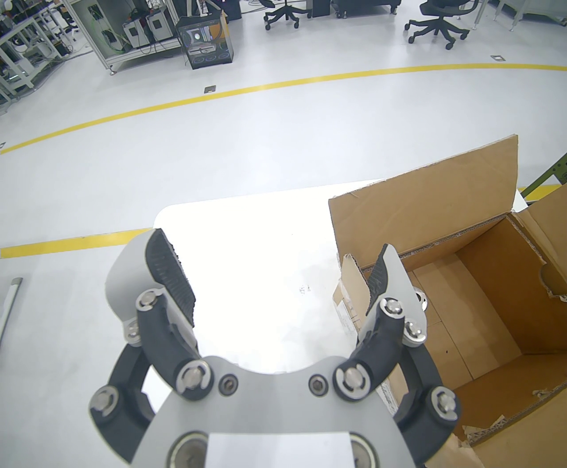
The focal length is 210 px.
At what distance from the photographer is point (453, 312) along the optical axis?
1.335 feet

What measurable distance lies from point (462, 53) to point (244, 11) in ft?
9.74

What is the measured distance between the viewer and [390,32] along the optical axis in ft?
7.51

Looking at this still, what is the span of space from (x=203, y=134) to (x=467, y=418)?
199.6cm

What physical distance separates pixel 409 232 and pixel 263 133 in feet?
5.15

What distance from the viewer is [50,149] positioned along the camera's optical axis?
1.88 m

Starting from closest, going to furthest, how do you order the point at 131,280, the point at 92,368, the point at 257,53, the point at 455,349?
the point at 131,280
the point at 455,349
the point at 92,368
the point at 257,53

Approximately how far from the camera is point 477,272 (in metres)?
0.42

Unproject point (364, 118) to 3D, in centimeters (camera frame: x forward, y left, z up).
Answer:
(160.5, -68.8, 91.0)

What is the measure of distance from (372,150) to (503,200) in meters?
1.29

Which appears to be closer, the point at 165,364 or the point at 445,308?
the point at 165,364

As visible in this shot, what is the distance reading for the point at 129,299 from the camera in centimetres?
8.9

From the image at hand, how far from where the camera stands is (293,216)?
1.816 feet

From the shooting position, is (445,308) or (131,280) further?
(445,308)

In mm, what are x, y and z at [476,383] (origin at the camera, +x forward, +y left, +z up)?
(338, -355, -259)

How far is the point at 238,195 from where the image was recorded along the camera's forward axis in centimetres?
137.8

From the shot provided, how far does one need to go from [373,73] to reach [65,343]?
304.9cm

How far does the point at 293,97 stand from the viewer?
1.81 meters

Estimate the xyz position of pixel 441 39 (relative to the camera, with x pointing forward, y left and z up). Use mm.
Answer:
(2164, -1894, 2259)

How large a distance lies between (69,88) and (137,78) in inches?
41.33

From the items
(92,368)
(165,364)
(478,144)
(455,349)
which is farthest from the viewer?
(478,144)

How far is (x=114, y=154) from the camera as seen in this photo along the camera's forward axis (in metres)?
1.72

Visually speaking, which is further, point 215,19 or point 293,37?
point 293,37
